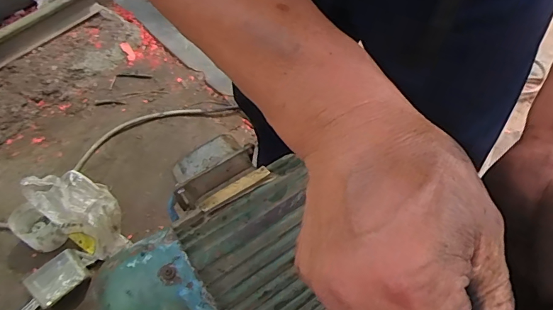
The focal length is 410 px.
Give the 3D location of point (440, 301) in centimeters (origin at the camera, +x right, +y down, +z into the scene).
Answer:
(5.8, 5.2, 14.5)

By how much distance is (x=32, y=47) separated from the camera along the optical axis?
1526 mm

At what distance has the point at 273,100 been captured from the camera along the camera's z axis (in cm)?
20.4

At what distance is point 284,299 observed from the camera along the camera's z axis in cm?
37.5

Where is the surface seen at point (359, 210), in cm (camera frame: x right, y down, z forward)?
(3.4, 2.3, 16.8)

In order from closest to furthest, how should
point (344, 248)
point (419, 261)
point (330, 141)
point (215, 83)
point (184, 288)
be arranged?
point (419, 261)
point (344, 248)
point (330, 141)
point (184, 288)
point (215, 83)

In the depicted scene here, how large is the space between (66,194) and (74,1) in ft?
3.013

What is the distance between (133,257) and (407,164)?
299mm

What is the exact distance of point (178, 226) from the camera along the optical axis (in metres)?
0.410

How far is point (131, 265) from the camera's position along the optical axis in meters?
0.374

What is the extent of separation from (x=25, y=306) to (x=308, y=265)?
1.142 m

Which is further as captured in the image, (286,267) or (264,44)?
(286,267)

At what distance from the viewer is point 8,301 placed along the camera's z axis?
42.19 inches

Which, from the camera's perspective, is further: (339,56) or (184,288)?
(184,288)

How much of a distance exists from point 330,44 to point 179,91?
1310mm

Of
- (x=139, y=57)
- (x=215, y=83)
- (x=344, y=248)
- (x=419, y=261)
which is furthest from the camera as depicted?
(x=139, y=57)

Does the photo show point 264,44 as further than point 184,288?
No

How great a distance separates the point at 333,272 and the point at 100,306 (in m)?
0.270

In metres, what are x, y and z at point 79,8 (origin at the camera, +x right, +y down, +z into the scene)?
(-0.770, -0.573, 1.587)

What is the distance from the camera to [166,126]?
1.350 metres

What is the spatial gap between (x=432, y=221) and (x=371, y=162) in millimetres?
36

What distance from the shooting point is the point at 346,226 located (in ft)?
0.560

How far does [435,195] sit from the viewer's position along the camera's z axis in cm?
15.5
